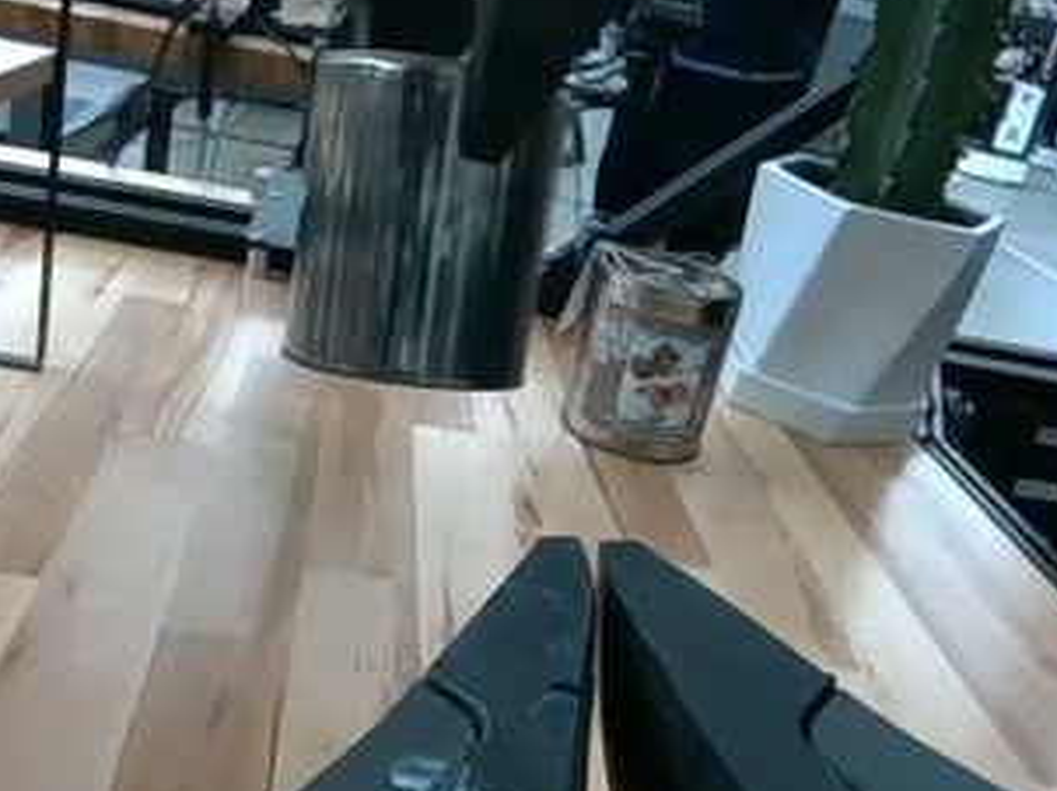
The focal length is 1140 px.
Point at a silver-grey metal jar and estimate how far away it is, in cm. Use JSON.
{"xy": [421, 218], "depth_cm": 32.0}
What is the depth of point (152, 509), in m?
0.455
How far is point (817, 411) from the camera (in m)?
0.669
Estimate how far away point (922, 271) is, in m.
0.631
